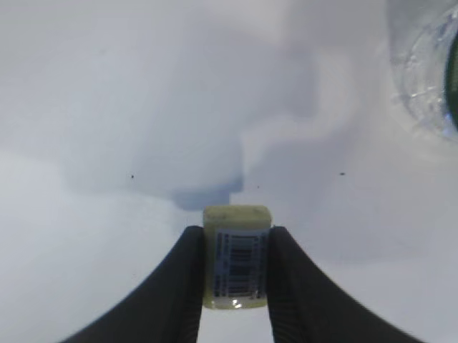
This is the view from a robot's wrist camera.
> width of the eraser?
0.019 meters
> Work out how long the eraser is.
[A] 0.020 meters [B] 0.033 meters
B
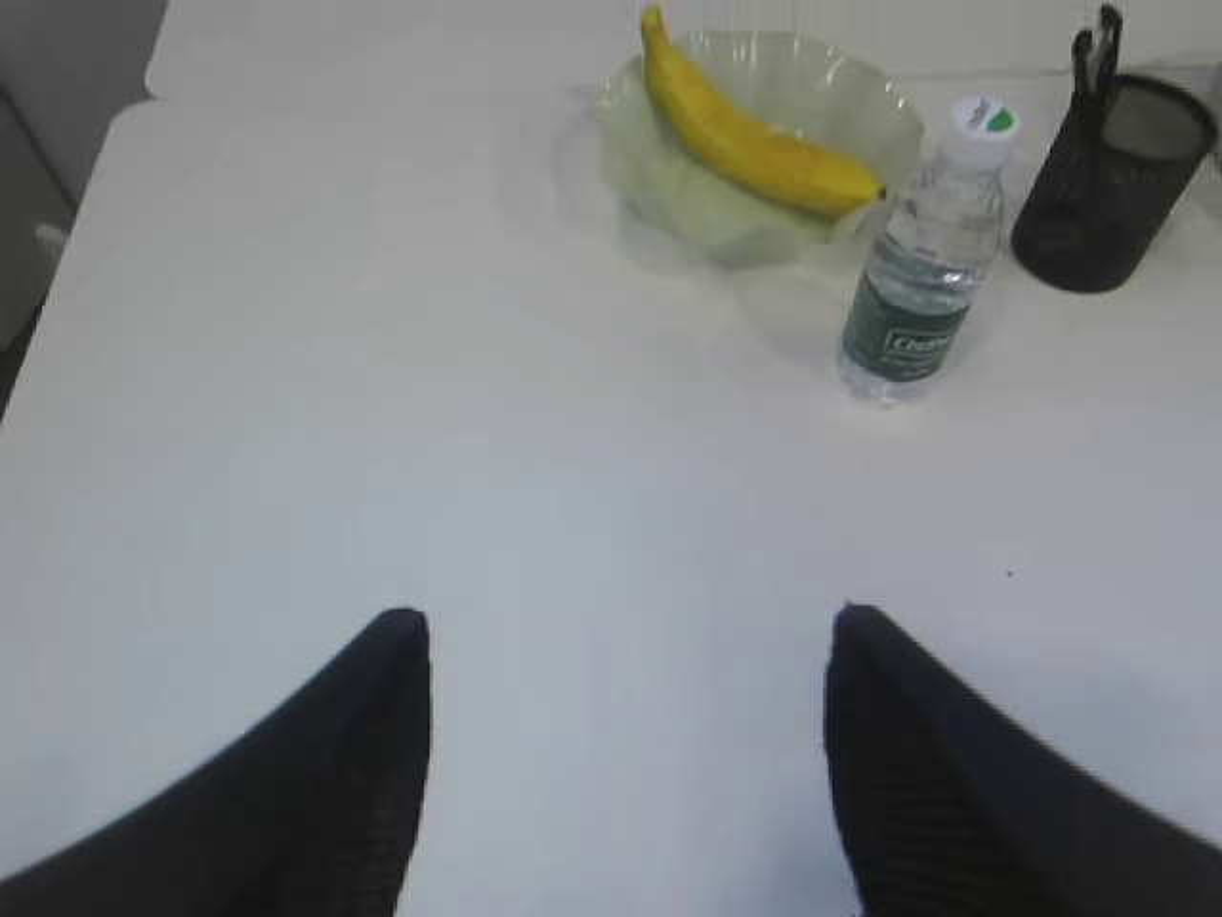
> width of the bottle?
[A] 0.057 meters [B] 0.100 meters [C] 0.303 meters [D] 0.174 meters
A
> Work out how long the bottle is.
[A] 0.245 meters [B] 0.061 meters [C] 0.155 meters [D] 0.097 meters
C
